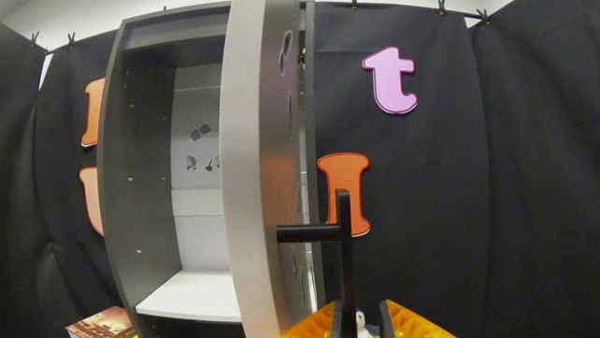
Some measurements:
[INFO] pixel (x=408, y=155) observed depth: 96 cm.
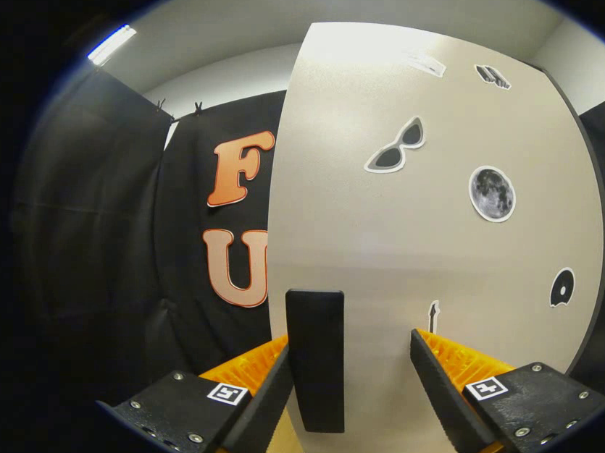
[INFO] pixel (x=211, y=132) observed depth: 93 cm.
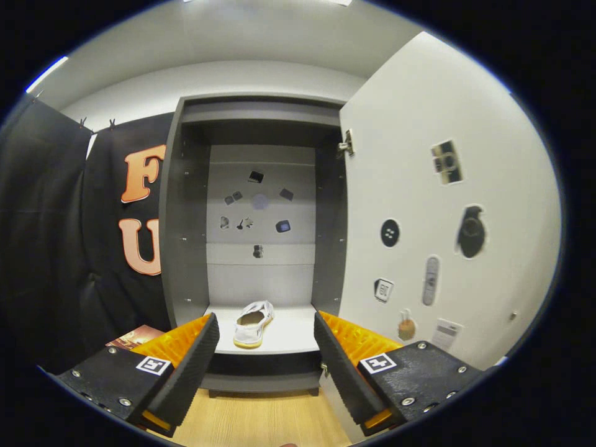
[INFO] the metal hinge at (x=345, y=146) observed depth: 37 cm.
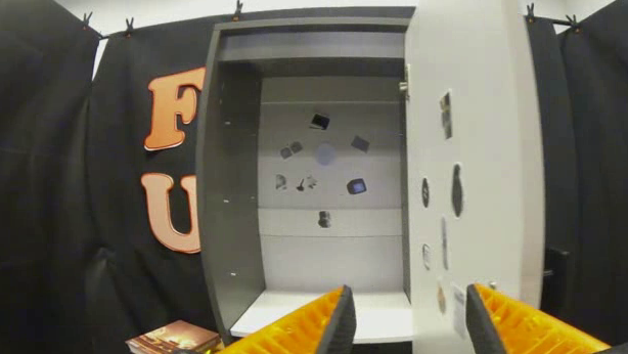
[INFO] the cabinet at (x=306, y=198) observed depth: 80 cm.
